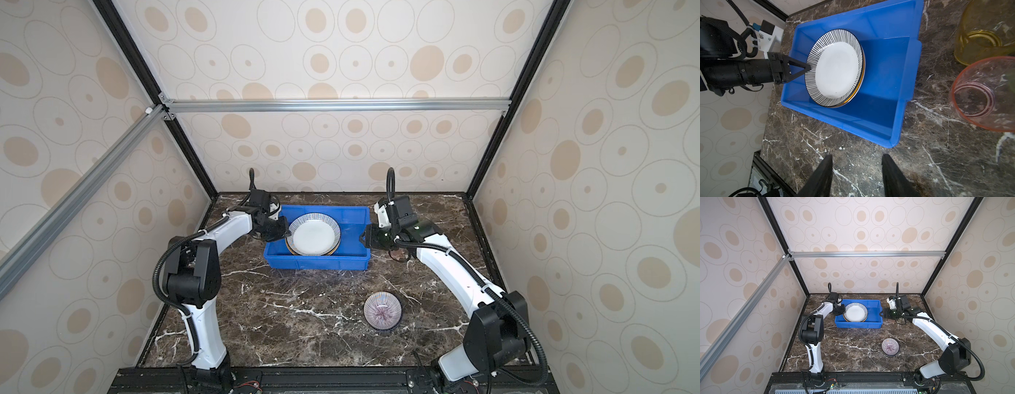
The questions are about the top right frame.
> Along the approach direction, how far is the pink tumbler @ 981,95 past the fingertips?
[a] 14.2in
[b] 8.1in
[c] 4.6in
c
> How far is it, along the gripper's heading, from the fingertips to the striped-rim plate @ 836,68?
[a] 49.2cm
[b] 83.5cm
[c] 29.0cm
c
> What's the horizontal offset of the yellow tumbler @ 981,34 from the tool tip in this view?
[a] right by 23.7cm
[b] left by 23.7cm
a
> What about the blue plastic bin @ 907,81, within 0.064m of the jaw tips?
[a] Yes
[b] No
b
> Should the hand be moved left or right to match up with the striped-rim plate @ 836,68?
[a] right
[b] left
b
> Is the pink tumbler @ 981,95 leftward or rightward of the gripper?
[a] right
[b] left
a
